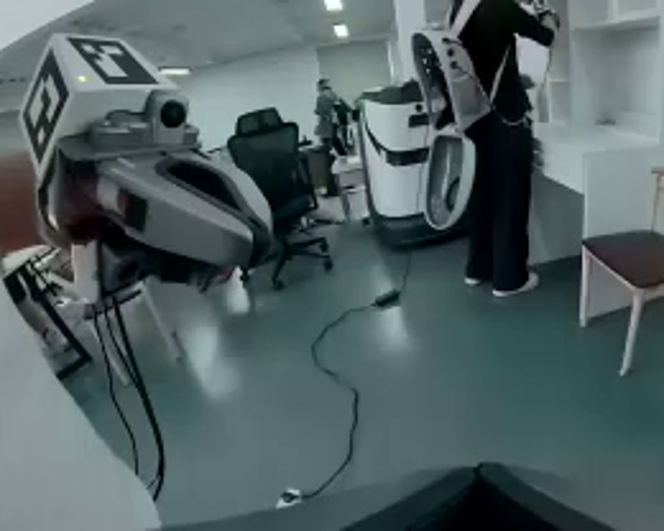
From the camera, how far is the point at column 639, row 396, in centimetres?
The point at column 639, row 396 sits about 93.9 centimetres away.
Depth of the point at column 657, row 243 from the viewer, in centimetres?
Close to 105.0 centimetres.
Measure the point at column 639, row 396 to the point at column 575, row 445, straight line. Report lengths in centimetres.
Just about 30.9 centimetres.
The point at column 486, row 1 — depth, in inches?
I'd estimate 51.3 inches.
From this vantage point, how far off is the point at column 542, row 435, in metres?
Looks like 0.990 metres.
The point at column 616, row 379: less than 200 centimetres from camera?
yes
